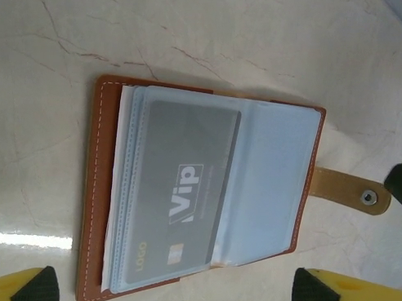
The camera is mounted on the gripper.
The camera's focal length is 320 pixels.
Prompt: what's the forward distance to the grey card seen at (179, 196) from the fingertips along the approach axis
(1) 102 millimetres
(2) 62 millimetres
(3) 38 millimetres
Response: 2

